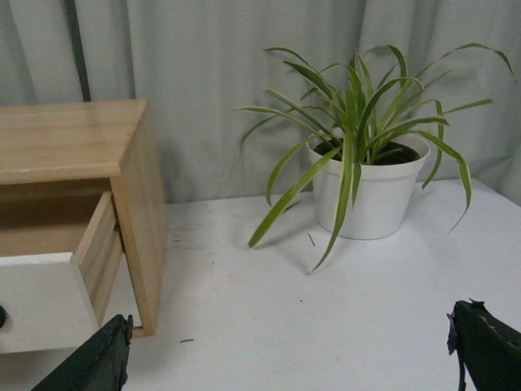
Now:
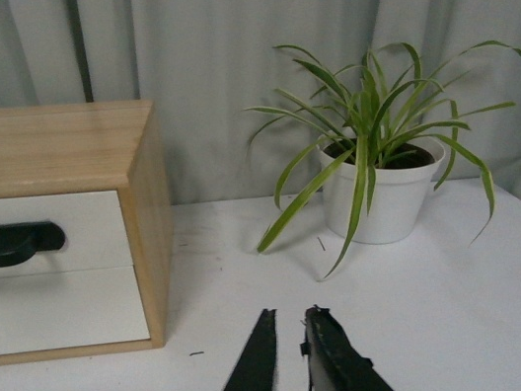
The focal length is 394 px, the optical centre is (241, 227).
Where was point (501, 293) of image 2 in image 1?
[484, 285]
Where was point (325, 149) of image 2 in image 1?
[314, 148]
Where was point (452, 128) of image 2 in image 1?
[437, 127]
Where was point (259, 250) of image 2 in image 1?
[250, 245]
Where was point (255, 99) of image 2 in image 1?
[247, 99]
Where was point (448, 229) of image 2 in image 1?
[435, 226]
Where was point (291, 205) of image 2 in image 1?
[280, 201]
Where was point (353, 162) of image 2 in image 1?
[340, 159]
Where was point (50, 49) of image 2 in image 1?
[49, 51]
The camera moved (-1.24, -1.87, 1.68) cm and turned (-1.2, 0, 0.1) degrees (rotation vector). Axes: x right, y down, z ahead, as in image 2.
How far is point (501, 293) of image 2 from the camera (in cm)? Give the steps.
In image 1: (484, 285)
Lens distortion: small
Corrected for the turn = (484, 285) rotated by (1.2, 0, -0.1) degrees = (483, 276)
Shift in x = 483 - 501 = -18 px
Pixels from centre = 483 - 241 = 242 px
Depth = (focal length * move right - pixels from centre * move ahead) / shift = (394 * (-1.24) - 242 * 1.68) / (-18) = (-488.56 - 406.56) / (-18) = -895.12 / (-18) = 49.7 cm
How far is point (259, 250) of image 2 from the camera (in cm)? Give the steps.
In image 1: (250, 245)
Lens distortion: small
Corrected for the turn = (250, 245) rotated by (1.2, 0, -0.1) degrees = (250, 237)
Shift in y = 237 - 250 = -13 px
Pixels from centre = 237 - 227 = 10 px
Depth = (focal length * move down - pixels from centre * move ahead) / shift = (394 * (-1.87) - 10 * 1.68) / (-13) = (-736.78 - 16.8) / (-13) = -753.58 / (-13) = 58.0 cm
